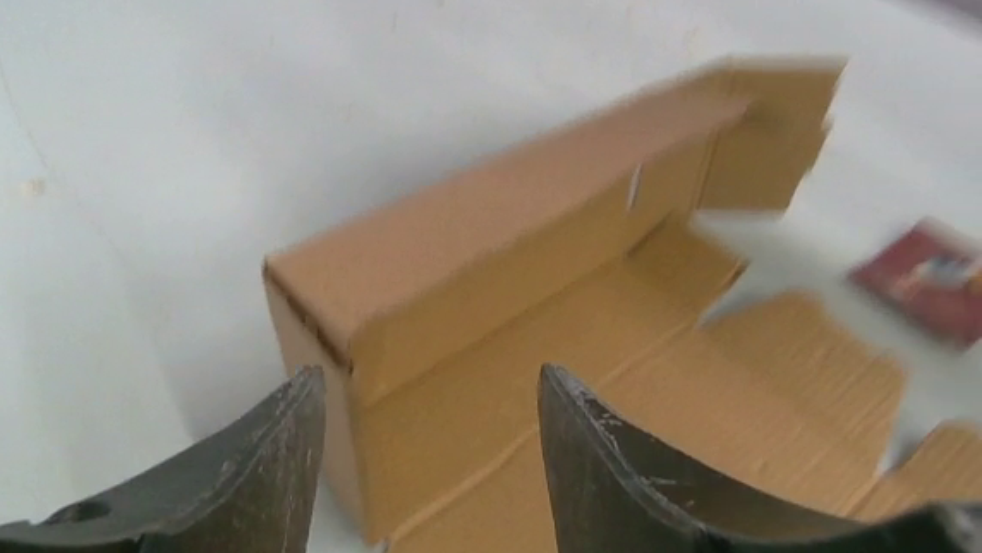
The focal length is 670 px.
<question>If each half of the frame held a separate inventory, which half's inventory, left or right, would be missing the cardboard near <744, 388>?</question>
<answer>left</answer>
<question>Would a small leftward step of the gripper, as seen by the wrist camera, shrink its side-to-side gap to the red packet near <926, 275>?</question>
<answer>no</answer>
<question>If the camera swivels sideways, in which direction, left or right, does the cardboard near <744, 388> get centred before it is lost?</question>
<answer>right</answer>
<question>Which side edge, right or left, would the red packet near <926, 275> leave the frame through if it took the shortest horizontal path out?</question>
<answer>right</answer>
